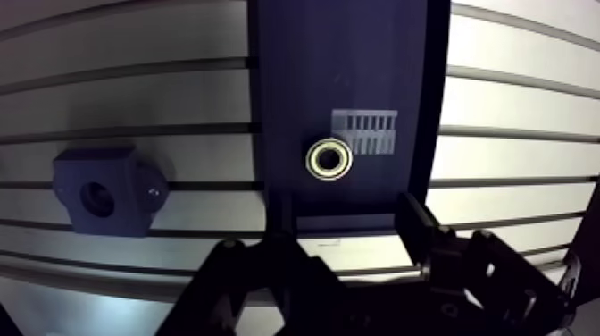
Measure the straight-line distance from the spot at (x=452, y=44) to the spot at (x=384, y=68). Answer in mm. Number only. 61
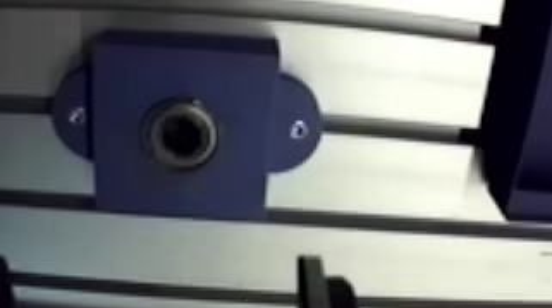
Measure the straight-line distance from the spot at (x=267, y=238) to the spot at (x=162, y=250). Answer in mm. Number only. 53
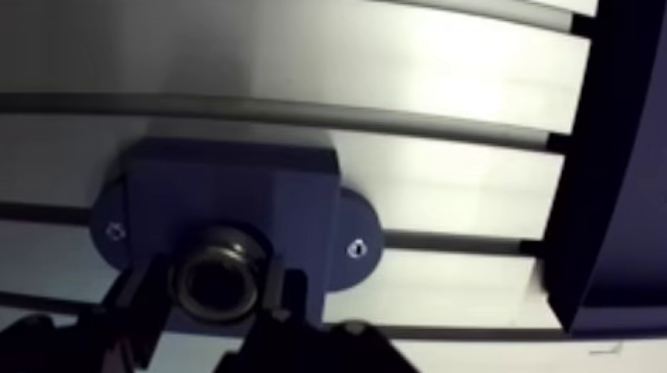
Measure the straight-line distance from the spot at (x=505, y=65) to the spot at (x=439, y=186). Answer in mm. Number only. 55
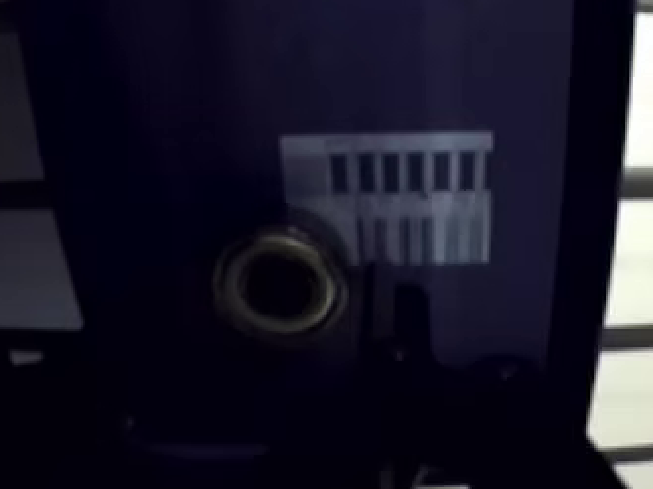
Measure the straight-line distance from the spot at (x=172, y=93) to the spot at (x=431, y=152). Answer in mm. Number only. 63
